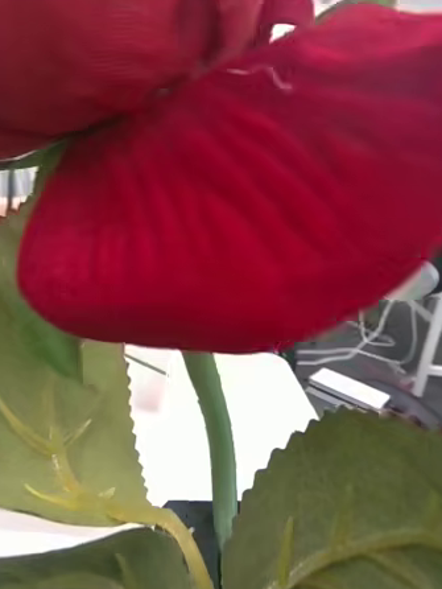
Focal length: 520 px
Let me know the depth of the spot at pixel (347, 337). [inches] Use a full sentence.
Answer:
The spot at pixel (347, 337) lies at roughly 135.5 in from the camera.
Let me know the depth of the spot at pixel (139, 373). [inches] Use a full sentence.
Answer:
The spot at pixel (139, 373) lies at roughly 32.5 in from the camera.
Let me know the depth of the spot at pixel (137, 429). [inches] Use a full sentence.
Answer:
The spot at pixel (137, 429) lies at roughly 29.8 in from the camera.
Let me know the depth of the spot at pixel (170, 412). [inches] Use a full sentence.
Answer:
The spot at pixel (170, 412) lies at roughly 31.3 in from the camera.
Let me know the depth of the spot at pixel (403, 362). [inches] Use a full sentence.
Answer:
The spot at pixel (403, 362) lies at roughly 125.6 in from the camera.
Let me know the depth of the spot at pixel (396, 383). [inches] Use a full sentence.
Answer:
The spot at pixel (396, 383) lies at roughly 113.8 in from the camera.
